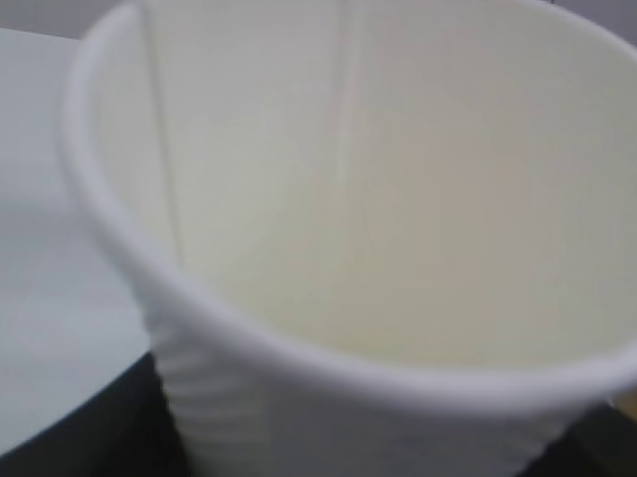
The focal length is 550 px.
what's the gap in depth from the surface at column 71, row 296 to the surface at column 70, row 221
Answer in mm. Answer: 40 mm
Looking at this photo, what's the depth of the surface at column 118, row 320, in mm? Answer: 243 mm
Say whether the surface at column 15, row 52 is located less than 200 mm from the camera that shot this. Answer: no
Depth estimate for the surface at column 45, row 297, please. Answer in mm. Answer: 247 mm
